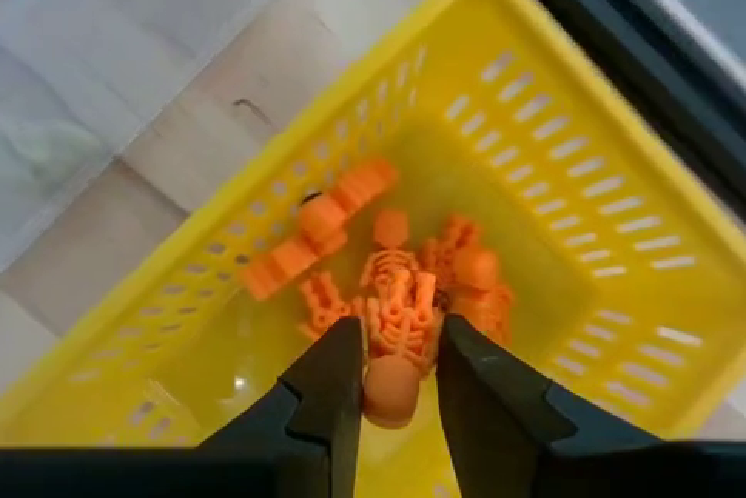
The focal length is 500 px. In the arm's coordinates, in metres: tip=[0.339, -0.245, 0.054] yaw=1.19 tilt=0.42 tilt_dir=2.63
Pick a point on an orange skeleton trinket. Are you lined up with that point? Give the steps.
Orange skeleton trinket: at (392, 344)
Going straight down, the gripper lands at: (409, 347)
Gap right in the picture ≈ -0.004 m
Gap up in the picture ≈ 0.002 m
Picture right, in the arm's axes = (cos(yaw), sin(yaw)) = (cos(1.19), sin(1.19)) = (0.372, 0.928)
Picture up, in the arm's axes = (-sin(yaw), cos(yaw)) = (-0.928, 0.372)
Move = gap right × picture right + gap up × picture up = -0.004 × (0.372, 0.928) + 0.002 × (-0.928, 0.372) = (-0.003, -0.003) m
New position = tip + move = (0.339, -0.245) + (-0.003, -0.003) = (0.336, -0.248) m
Distance to move = √((-0.003)² + (-0.003)²) = 0.004 m
Lined up (within 0.02 m)? 0.004 < 0.02, so yes
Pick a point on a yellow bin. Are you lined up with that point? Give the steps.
Yellow bin: at (611, 233)
Going straight down, the gripper lands at: (409, 347)
Gap right in the picture ≈ 0.065 m
Gap up in the picture ≈ 0.029 m
Picture right, in the arm's axes = (cos(yaw), sin(yaw)) = (cos(1.19), sin(1.19)) = (0.372, 0.928)
Picture up, in the arm's axes = (-sin(yaw), cos(yaw)) = (-0.928, 0.372)
Move = gap right × picture right + gap up × picture up = 0.065 × (0.372, 0.928) + 0.029 × (-0.928, 0.372) = (-0.003, 0.071) m
New position = tip + move = (0.339, -0.245) + (-0.003, 0.071) = (0.336, -0.174) m
Distance to move = √((-0.003)² + 0.071²) = 0.071 m
Lined up (within 0.02 m)? 0.071 ≥ 0.02, so no
